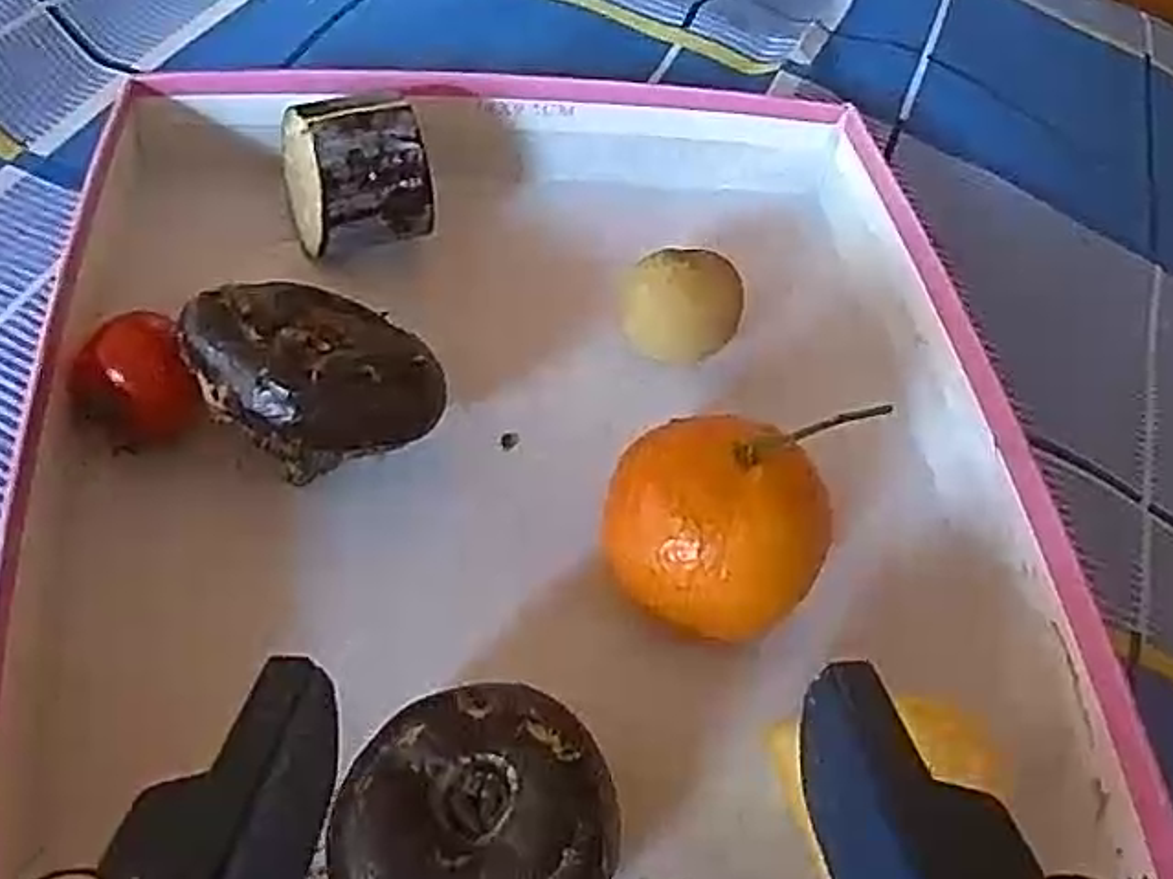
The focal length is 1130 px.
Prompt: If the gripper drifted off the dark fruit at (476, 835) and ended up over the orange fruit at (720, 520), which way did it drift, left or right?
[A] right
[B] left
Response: [A]

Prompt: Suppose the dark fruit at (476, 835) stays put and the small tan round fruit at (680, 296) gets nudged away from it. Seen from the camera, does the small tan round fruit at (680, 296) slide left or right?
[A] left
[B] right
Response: [B]

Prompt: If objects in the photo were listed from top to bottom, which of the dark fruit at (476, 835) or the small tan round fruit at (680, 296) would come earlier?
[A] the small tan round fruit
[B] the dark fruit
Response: [A]

